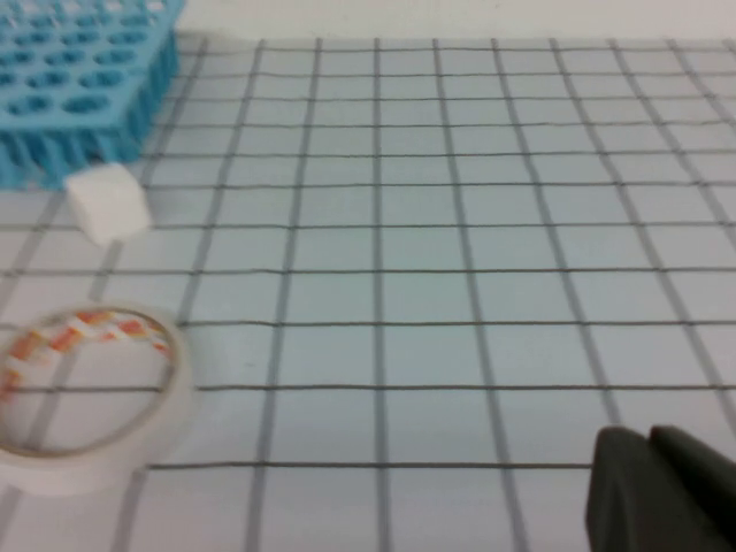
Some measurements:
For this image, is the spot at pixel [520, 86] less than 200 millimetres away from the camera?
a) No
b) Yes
a
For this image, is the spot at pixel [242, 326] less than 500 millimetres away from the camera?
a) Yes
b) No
a
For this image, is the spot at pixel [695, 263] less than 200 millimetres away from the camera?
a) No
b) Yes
a
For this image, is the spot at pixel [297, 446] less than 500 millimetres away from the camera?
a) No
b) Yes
b
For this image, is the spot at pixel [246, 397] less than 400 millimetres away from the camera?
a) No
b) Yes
b
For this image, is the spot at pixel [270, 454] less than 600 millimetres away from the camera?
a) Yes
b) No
a
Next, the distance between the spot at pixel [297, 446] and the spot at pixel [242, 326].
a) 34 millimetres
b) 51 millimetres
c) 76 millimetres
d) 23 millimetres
c
